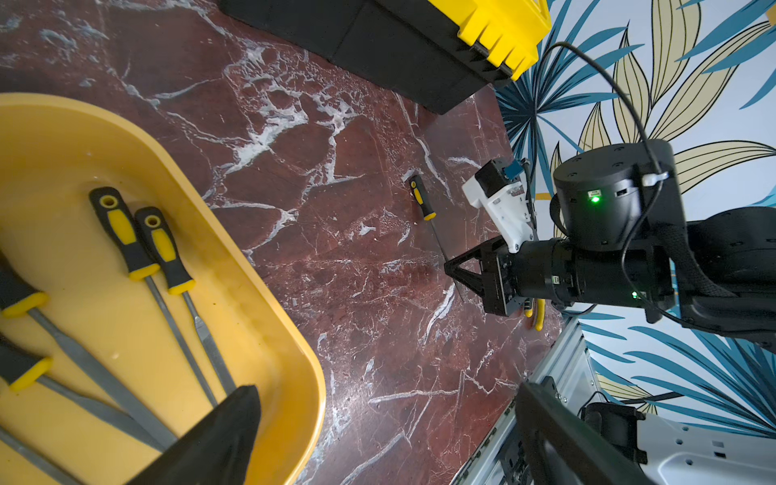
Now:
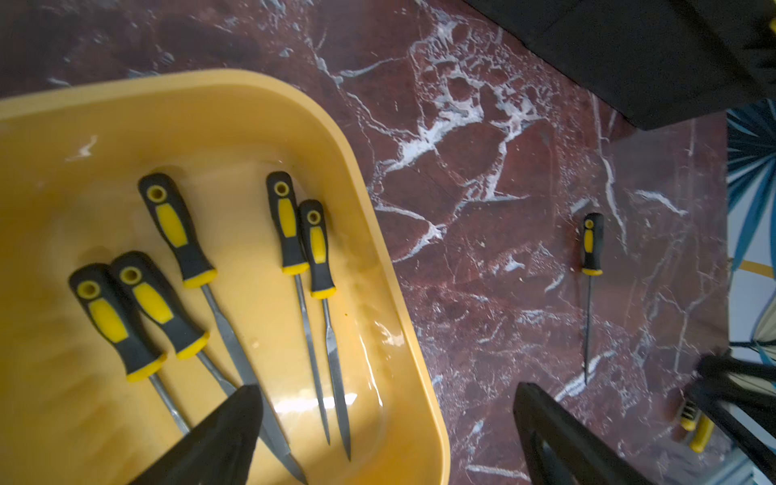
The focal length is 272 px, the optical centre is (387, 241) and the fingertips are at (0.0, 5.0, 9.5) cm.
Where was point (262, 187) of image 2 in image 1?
[87, 204]
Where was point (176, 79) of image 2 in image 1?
out of view
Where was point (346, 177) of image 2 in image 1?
[173, 181]
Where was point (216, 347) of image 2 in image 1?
[64, 368]
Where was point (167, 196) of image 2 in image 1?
out of view
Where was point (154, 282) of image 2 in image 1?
out of view
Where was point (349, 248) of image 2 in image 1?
[198, 243]
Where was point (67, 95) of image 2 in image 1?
out of view
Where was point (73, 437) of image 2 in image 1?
out of view
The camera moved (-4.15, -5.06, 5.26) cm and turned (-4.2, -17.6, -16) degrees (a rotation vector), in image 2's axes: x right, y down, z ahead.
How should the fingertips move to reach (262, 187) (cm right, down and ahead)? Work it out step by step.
Same point in image 1: (87, 204)
Lens distortion: small
With the camera's turn undone = (87, 204) rotated by (4.2, 17.6, 16) degrees = (243, 139)
Disparity in y = 139 - 187 = -48 px
Pixels from centre = 139 - 241 = -102 px
Depth = (focal length × move down - pixels from centre × move ahead) / disparity = (272 × (-5.06) - (-102) × 5.26) / (-48) = (-1376.32 - (-536.52)) / (-48) = -839.8 / (-48) = 17.5 cm
Right of the camera ≈ -8.1 cm
Down from the camera ≈ -3.3 cm
Offset = (right, down, depth) - fingertips = (-8.1, -3.3, 17.5) - (0.0, 5.0, 9.5) = (-8.1, -8.3, 8.0) cm
Between the fingers? no
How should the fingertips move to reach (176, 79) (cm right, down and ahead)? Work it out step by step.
Same point in image 1: out of view, so can't triangulate
Depth by eye ≈ 10.7 cm
Right of the camera ≈ -8.3 cm
Down from the camera ≈ -6.0 cm
Offset = (right, down, depth) - fingertips = (-8.3, -6.0, 10.7) - (0.0, 5.0, 9.5) = (-8.3, -11.0, 1.2) cm
Between the fingers? no
